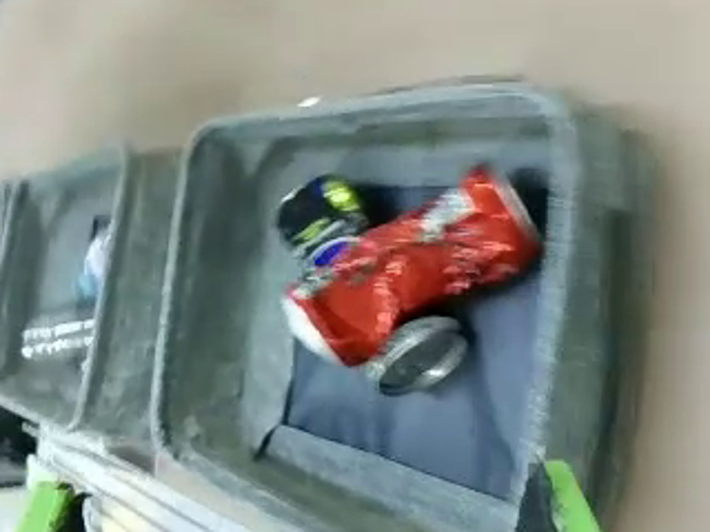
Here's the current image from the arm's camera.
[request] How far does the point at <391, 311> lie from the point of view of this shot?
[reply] About 40.4cm from the camera.
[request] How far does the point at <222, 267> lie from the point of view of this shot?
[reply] About 54.0cm from the camera.
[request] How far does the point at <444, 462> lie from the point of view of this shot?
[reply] About 43.3cm from the camera.
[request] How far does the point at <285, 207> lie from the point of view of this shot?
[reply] About 48.0cm from the camera.
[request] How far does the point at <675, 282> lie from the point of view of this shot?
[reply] About 35.4cm from the camera.
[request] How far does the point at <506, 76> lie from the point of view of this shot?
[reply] About 43.6cm from the camera.
